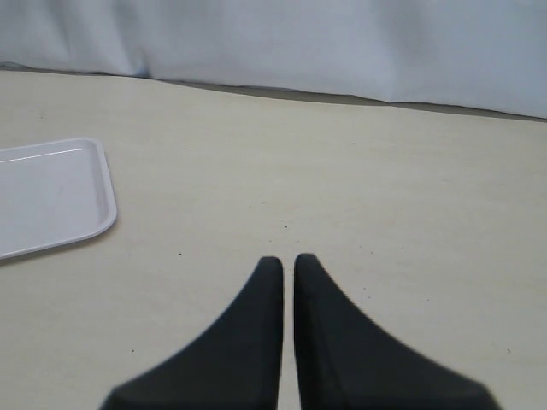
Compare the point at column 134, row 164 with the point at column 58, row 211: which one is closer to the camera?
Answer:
The point at column 58, row 211
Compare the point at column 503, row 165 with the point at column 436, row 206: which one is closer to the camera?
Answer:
The point at column 436, row 206
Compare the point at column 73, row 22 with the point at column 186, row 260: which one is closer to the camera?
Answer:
The point at column 186, row 260
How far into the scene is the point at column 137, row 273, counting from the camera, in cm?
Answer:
35.9 cm
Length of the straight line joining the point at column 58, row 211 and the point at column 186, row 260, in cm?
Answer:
15.0 cm
